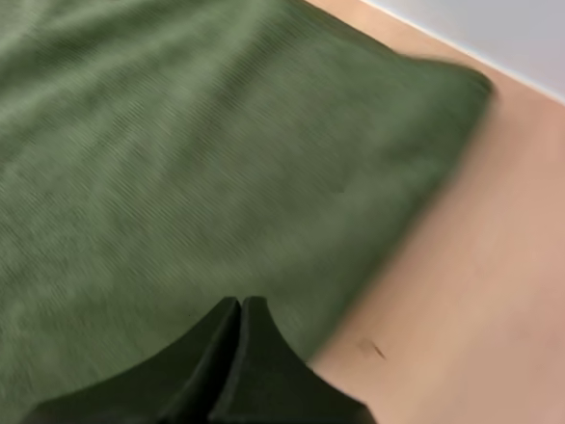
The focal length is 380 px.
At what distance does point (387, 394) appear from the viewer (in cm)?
16.1

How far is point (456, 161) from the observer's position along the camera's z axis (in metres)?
0.172

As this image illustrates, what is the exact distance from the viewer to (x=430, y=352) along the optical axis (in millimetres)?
160

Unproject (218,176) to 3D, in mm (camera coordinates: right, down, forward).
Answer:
(-34, -19, 199)

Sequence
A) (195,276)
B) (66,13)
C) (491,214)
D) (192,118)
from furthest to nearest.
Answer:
1. (66,13)
2. (192,118)
3. (195,276)
4. (491,214)

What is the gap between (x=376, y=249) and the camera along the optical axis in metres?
0.173

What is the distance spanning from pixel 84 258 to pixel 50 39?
152 millimetres

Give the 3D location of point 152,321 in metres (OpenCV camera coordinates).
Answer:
(-0.064, 0.054, 0.185)

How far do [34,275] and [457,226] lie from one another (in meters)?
0.221

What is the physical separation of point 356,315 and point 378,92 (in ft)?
0.361

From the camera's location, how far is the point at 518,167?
166 millimetres

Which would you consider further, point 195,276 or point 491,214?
point 195,276

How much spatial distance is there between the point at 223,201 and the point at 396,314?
0.332ft

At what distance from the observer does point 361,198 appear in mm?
179

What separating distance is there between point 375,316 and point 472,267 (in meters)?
0.048

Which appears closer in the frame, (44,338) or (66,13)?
(44,338)

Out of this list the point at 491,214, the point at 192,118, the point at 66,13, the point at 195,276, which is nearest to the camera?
the point at 491,214

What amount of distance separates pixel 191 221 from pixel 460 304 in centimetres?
13.5

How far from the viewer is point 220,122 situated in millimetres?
205

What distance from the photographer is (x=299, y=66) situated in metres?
0.200

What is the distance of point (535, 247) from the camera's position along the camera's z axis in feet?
0.519

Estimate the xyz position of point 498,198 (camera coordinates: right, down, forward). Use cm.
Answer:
(9.7, -0.6, 16.5)
